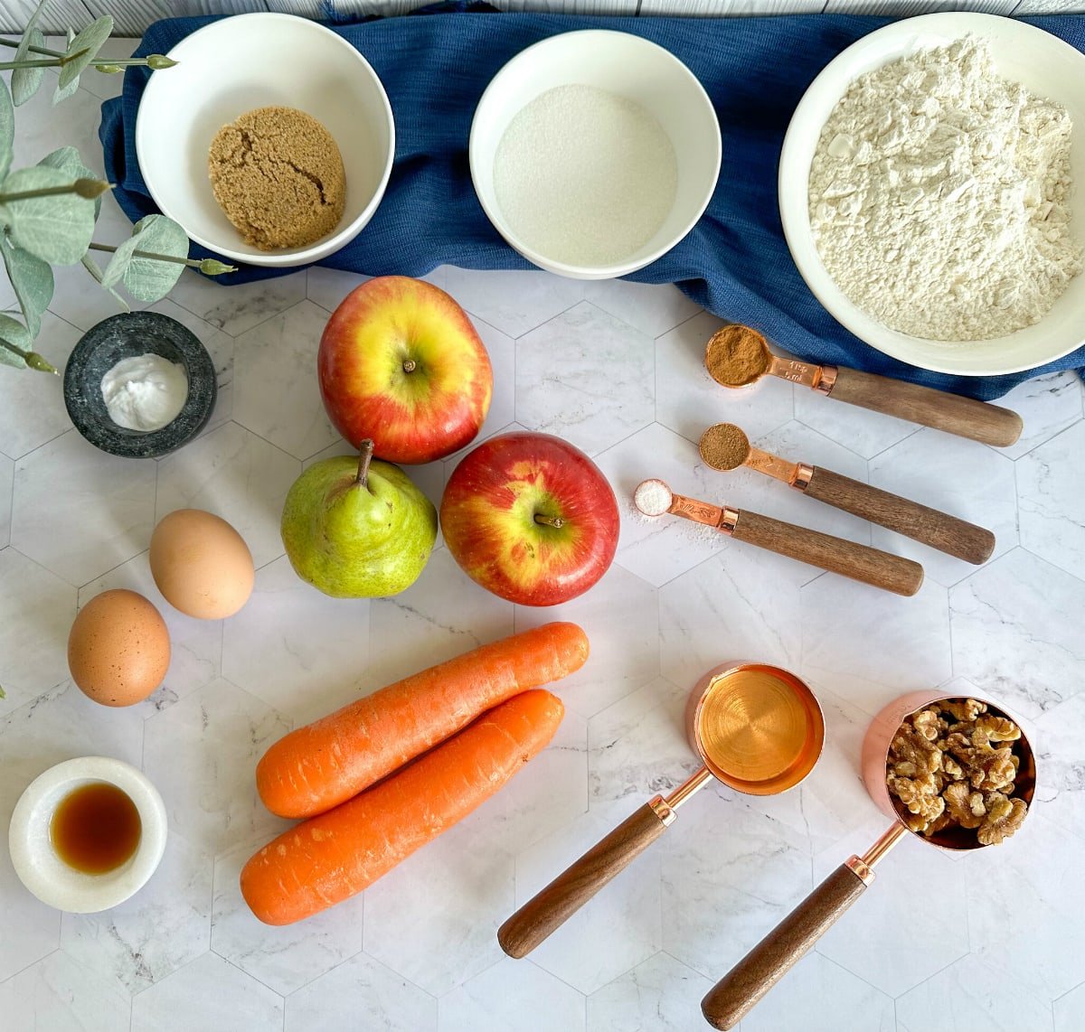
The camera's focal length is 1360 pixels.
In the real world, the longest dimension of the orange carrot at pixel column 409, row 717 is about 170 mm.
The actual length of the copper measuring cup at pixel column 731, row 751 is close to 186 mm.
For the red apple at pixel column 403, row 370, the width is 84 mm.
The estimated width of the white ceramic bowl at pixel column 244, row 87 is 121 mm.
Measured across, the copper cup of walnuts at pixel column 949, row 767 comes to 69 mm.
The image puts the copper measuring cup at pixel column 731, row 751 at a depth of 633 mm.
